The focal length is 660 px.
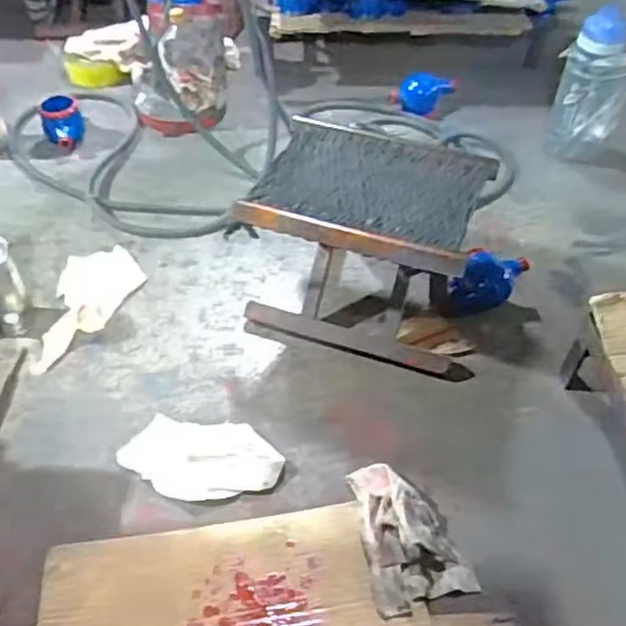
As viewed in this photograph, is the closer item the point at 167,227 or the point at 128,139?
the point at 167,227

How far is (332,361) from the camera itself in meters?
1.047

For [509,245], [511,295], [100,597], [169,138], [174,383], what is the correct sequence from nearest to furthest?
1. [100,597]
2. [174,383]
3. [511,295]
4. [509,245]
5. [169,138]

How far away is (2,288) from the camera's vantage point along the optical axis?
1.033 metres

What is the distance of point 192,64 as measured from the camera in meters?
1.437

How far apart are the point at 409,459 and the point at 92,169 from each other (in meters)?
0.904

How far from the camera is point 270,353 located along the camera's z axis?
1.061 m

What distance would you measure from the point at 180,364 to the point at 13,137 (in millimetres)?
750

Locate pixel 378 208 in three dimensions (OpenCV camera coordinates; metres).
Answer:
(0.094, -0.150, 0.953)

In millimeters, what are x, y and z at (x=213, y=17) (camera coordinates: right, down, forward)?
(-223, -661, 1481)

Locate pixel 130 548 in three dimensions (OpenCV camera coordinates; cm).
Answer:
(-22.7, 29.2, 82.1)

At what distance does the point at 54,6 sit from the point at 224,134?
69.2 centimetres

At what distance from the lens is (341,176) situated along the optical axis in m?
1.006

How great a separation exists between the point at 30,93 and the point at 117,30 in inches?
10.40

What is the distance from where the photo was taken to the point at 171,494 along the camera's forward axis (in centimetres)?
87.2

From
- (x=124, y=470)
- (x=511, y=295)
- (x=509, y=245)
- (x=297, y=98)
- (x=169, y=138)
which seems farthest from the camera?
(x=297, y=98)

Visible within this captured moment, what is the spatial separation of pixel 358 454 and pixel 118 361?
404 millimetres

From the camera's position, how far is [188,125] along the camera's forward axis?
1.395 metres

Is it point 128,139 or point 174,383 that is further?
point 128,139

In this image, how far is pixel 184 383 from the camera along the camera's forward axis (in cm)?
100.7

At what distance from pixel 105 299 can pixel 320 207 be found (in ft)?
1.366

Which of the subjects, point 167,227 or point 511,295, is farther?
point 167,227

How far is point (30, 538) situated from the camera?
2.754 feet
